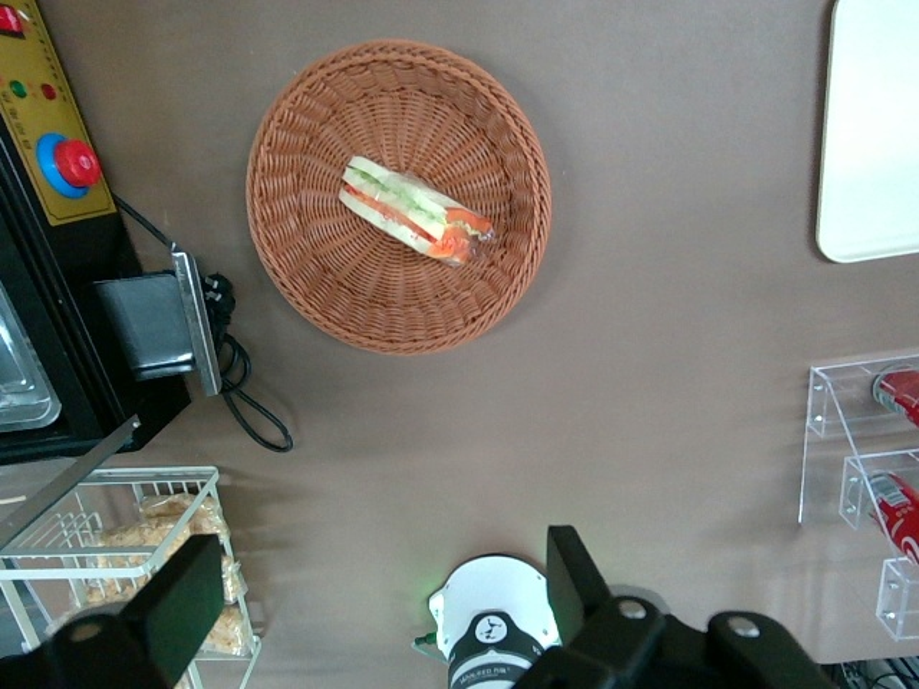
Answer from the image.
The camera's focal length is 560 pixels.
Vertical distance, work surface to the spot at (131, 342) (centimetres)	7
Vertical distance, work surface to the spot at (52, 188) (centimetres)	9
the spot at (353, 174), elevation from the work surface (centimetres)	3
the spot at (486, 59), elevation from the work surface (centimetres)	0
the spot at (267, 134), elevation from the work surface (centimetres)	5
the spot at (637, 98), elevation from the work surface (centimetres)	0
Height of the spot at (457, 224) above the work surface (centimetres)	11
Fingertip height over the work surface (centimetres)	46
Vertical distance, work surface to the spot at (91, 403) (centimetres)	15
